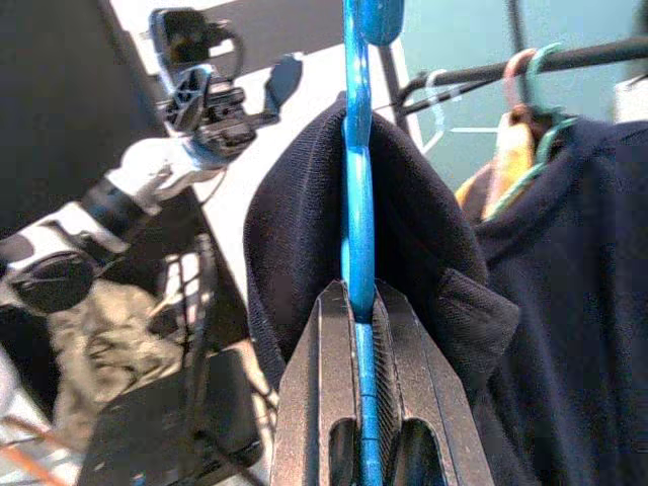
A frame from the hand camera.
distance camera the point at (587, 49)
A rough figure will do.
Approximately 34 cm.
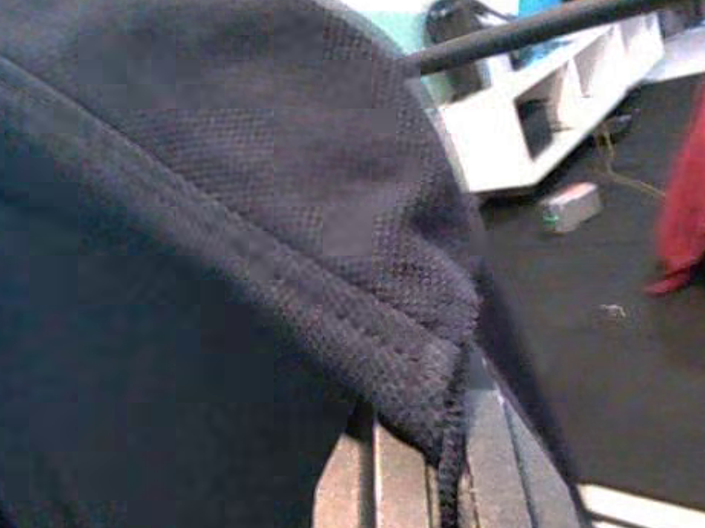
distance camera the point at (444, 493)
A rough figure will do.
Approximately 7 cm.
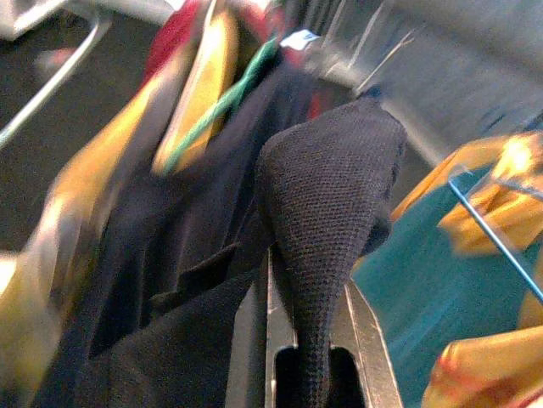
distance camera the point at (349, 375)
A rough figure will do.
Approximately 6 cm.
